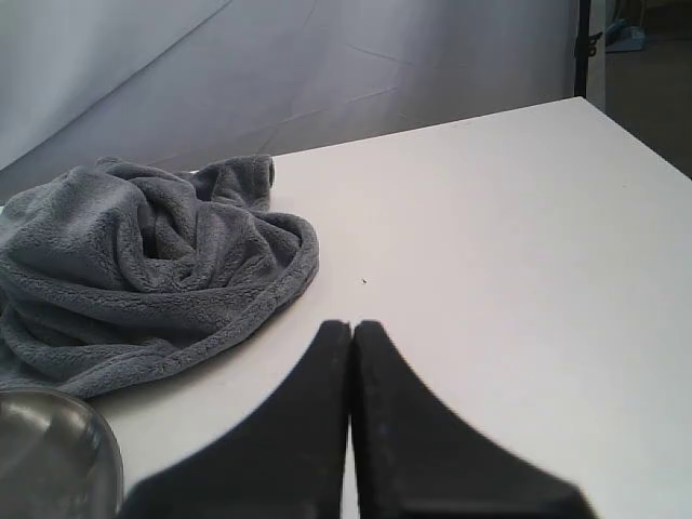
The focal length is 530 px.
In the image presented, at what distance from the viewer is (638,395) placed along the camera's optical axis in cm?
30.3

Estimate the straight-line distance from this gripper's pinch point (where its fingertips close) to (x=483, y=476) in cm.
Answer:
6.3

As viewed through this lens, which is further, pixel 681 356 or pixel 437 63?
pixel 437 63

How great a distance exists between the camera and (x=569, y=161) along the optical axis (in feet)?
1.749

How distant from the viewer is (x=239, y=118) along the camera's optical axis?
93.7 cm

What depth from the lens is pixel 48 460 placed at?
0.309 m

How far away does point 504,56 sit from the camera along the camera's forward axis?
955 millimetres

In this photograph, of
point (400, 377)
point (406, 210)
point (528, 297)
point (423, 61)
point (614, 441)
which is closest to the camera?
point (400, 377)

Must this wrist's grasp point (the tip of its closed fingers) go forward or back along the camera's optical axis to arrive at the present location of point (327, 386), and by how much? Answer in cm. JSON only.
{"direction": "back", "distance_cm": 3.3}

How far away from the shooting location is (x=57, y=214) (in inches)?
13.92

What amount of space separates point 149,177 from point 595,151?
0.425m

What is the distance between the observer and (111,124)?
88.6cm

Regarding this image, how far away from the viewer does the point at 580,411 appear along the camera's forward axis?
299 millimetres

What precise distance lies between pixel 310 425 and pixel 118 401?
0.327 m

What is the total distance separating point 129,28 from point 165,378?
2.124ft

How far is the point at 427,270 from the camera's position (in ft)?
1.396

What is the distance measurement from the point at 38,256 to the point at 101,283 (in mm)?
40

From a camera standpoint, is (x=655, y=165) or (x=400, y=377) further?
(x=655, y=165)

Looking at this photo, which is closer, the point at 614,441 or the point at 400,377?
the point at 400,377

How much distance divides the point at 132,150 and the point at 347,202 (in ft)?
1.754

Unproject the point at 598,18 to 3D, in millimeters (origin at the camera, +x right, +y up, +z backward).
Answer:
(431, 372, -914)

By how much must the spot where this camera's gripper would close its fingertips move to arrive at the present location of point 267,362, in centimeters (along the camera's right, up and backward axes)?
(-5.4, -5.2, -24.5)

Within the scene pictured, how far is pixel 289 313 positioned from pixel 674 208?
0.327 meters

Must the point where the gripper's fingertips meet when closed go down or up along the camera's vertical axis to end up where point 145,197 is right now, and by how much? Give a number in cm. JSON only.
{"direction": "up", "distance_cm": 6.5}

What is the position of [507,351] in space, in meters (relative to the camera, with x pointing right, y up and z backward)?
(0.104, -0.073, -0.343)

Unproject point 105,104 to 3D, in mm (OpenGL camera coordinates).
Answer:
(-385, 215, -865)

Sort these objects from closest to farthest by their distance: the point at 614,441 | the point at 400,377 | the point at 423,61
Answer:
the point at 400,377
the point at 614,441
the point at 423,61
